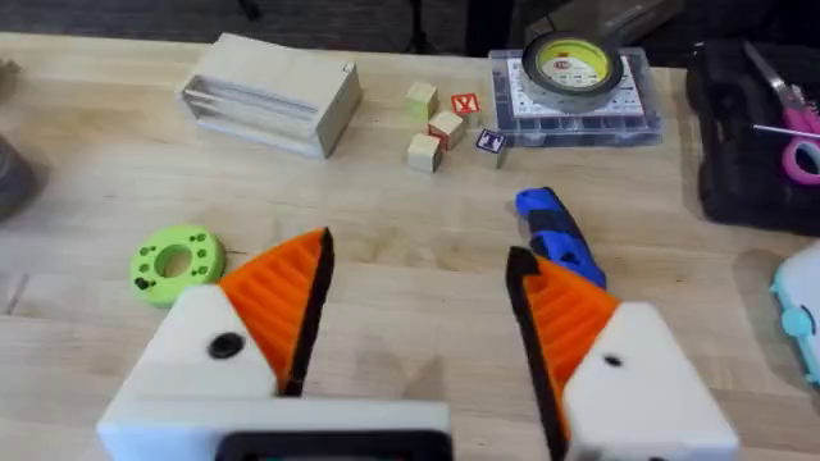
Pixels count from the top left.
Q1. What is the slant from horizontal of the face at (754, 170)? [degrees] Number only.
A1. 8

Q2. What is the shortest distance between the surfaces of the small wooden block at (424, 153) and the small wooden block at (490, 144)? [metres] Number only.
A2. 0.04

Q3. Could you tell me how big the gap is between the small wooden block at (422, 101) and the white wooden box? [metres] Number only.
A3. 0.06

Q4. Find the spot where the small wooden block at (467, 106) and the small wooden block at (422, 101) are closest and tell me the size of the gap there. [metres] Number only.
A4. 0.02

